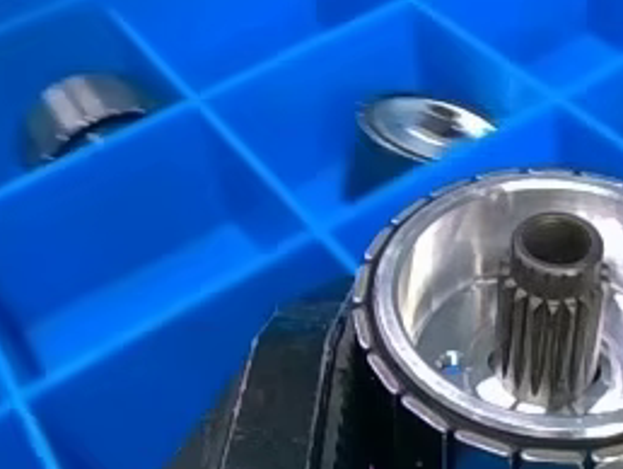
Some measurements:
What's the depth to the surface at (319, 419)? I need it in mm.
71 mm
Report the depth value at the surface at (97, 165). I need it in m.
0.19 m
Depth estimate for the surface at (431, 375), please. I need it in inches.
3 in
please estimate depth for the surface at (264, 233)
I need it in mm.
191 mm
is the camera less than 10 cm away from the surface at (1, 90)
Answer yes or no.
no
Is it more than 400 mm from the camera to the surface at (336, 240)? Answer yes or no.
no
